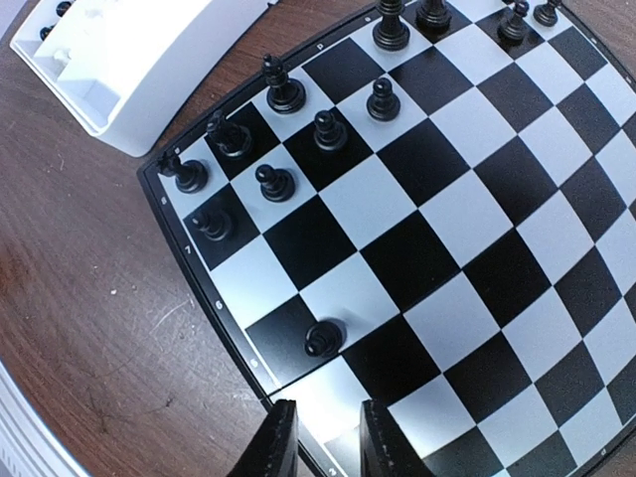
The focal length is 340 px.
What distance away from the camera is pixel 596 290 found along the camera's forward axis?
0.120 m

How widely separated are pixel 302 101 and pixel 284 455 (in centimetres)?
14.6

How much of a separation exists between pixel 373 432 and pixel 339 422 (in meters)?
0.070

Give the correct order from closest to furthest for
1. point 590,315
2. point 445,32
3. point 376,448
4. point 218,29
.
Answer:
1. point 376,448
2. point 590,315
3. point 445,32
4. point 218,29

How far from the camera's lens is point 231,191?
0.518 ft

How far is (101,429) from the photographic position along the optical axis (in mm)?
172

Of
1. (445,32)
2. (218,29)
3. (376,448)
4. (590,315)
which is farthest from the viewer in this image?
(218,29)

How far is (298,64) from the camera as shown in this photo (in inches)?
6.37

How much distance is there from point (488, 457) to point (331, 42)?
0.727 ft

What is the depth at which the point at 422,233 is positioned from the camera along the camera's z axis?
13.9 cm

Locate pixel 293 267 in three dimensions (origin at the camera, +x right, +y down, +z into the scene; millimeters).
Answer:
(-13, 14, 147)

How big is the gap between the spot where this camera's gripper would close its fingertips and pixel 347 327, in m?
0.051

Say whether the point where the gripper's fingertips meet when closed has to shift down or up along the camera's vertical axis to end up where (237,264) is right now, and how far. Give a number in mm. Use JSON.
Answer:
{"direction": "up", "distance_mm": 41}

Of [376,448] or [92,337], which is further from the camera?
[92,337]

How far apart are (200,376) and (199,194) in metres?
0.098

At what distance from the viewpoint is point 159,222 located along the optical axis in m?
0.164

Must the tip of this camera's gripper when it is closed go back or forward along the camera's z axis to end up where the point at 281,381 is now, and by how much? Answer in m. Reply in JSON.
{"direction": "forward", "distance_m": 0.050}

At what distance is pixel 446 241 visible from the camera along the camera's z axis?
0.137 meters

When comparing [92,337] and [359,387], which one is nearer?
[359,387]

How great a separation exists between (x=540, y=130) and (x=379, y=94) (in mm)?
82

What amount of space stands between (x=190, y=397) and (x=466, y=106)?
0.210 meters

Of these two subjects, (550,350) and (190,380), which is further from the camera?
(190,380)

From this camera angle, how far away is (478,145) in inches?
5.50

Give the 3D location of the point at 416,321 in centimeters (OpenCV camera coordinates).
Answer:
(3.9, 3.6, 13.5)

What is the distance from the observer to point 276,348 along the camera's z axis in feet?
0.473

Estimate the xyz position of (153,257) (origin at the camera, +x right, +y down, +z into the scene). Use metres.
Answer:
(-0.099, 0.013, 0.179)

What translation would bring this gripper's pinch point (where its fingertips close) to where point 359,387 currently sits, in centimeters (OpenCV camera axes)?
(1.4, 1.1, 4.3)
